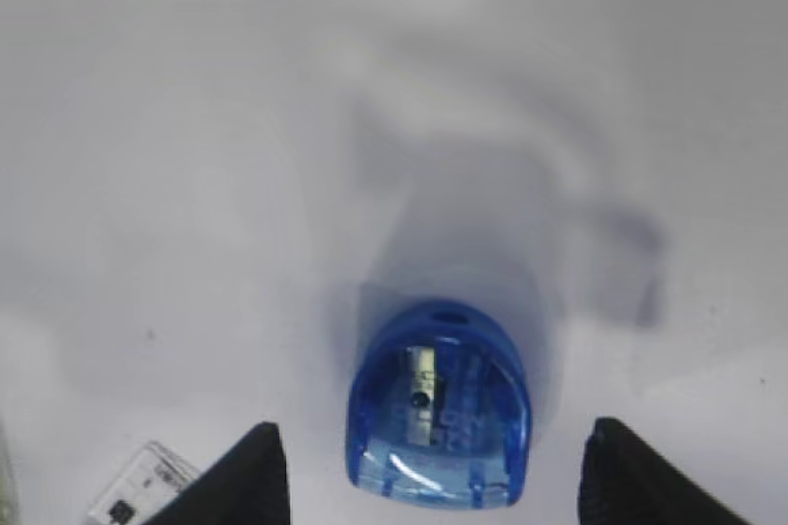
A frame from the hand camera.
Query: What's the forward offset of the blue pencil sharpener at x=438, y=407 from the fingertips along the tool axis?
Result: It's 1.0 cm.
